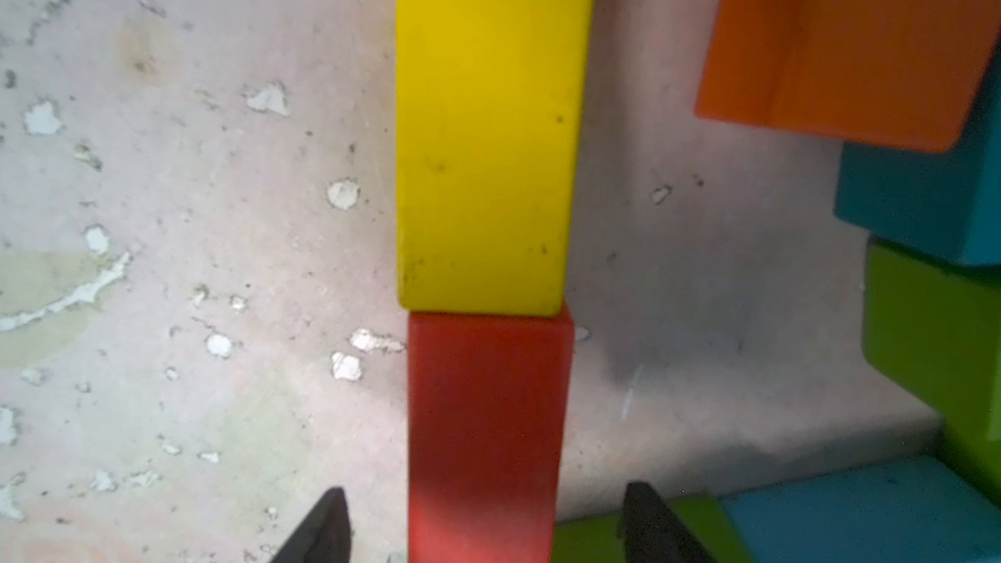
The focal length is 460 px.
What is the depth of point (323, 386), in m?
0.116
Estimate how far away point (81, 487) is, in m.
0.124
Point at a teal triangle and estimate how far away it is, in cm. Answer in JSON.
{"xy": [988, 170], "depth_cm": 7.2}
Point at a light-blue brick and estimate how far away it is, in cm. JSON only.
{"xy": [881, 542], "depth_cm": 10.7}
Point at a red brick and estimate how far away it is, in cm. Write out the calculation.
Position in the image: (485, 456)
Edges: (408, 450), (562, 451)
Span in the image = sqrt((562 - 408)^2 + (451 - 450)^2) = 154 px
True span: about 2.9 cm
Distance from the camera = focal length * true span / span in the image = 460 * 2.9 / 154 = 8.7 cm
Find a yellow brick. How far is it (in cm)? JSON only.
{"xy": [490, 98], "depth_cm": 7.1}
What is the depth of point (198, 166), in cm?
10.0
